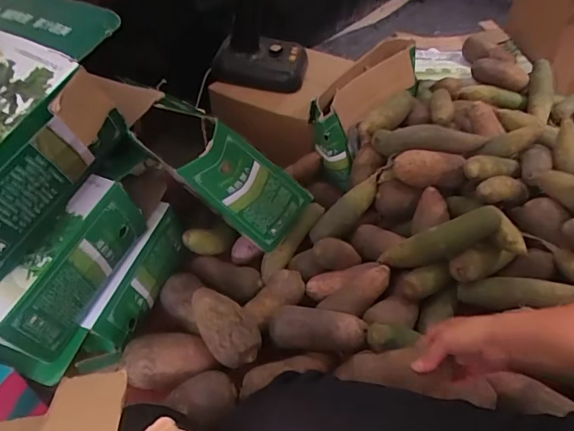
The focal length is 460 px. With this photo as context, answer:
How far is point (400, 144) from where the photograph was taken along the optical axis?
951 millimetres

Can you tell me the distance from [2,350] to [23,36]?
456 millimetres

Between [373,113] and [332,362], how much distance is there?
21.71 inches

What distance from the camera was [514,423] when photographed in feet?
1.110

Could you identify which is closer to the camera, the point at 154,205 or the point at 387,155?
the point at 154,205

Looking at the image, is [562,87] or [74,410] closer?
[74,410]

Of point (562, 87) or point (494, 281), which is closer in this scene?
point (494, 281)

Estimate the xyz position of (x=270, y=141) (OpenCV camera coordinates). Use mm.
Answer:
(-46, -209, 1299)

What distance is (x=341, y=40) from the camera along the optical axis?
5.945 ft

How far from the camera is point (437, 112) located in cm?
102.0

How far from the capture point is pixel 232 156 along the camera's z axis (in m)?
0.743

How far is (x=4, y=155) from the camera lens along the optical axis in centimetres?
52.3

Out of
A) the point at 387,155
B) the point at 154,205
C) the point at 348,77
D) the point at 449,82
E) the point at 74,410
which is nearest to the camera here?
the point at 74,410

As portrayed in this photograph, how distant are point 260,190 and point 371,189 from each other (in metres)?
0.264

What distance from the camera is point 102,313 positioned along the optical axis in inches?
29.17

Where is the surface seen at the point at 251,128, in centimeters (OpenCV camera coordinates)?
(-9.8, -24.2, 127.2)

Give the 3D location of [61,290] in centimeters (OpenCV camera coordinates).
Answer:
(-32.2, 10.7, 65.4)

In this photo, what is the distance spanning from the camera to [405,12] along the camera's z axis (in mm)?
2095

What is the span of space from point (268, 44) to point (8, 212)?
88.1 centimetres

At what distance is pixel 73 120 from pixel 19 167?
0.135 m

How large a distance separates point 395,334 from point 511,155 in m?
0.508

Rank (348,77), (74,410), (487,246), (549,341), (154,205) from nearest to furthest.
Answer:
(74,410)
(549,341)
(487,246)
(154,205)
(348,77)

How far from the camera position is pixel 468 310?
0.812 metres
